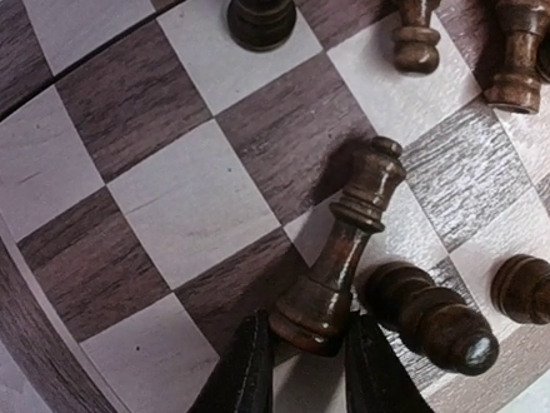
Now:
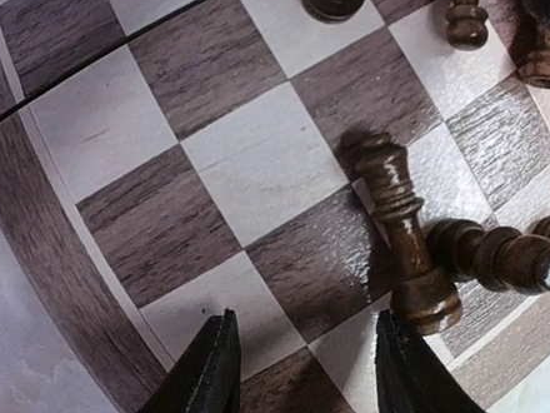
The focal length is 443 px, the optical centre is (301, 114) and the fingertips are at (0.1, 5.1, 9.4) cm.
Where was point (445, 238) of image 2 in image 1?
[384, 289]
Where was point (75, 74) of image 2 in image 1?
[9, 116]
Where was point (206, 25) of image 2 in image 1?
[129, 61]
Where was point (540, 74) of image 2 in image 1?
[505, 101]
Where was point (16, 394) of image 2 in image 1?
out of view
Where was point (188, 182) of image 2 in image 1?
[115, 224]
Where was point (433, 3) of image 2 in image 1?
[381, 21]
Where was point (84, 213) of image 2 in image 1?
[24, 252]
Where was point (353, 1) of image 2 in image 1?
[280, 29]
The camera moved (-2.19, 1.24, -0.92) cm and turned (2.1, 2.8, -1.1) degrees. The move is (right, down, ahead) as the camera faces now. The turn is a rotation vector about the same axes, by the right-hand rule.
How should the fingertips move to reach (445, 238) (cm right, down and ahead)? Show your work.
In image 1: (384, 289)
Lens distortion: large, but it has little effect on this depth
With the camera's turn undone = (384, 289) rotated by (-2.1, -2.8, 1.1) degrees = (359, 308)
Shift in x = 359 - 445 = -86 px
Pixels from centre = 359 - 301 = 58 px
Depth = (focal length × move right - pixels from centre × move ahead) / shift = (443 × (-2.19) - 58 × (-0.92)) / (-86) = (-970.17 - (-53.36)) / (-86) = -916.81 / (-86) = 10.7 cm
Right of the camera ≈ 3.7 cm
Down from the camera ≈ 3.2 cm
From the fingertips = (right, down, depth) - fingertips = (3.7, 3.2, 10.7) - (0.1, 5.1, 9.4) = (3.6, -1.9, 1.3) cm
Is that point where the fingertips would close? no
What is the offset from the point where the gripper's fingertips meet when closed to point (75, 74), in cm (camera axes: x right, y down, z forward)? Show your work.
In image 1: (9, 116)
Lens distortion: too large to triangulate
Depth by eye ≈ 10.1 cm
Right of the camera ≈ -5.7 cm
Down from the camera ≈ -1.0 cm
From the fingertips = (right, down, depth) - fingertips = (-5.7, -1.0, 10.1) - (0.1, 5.1, 9.4) = (-5.8, -6.1, 0.7) cm
Is that point where the fingertips would close? no
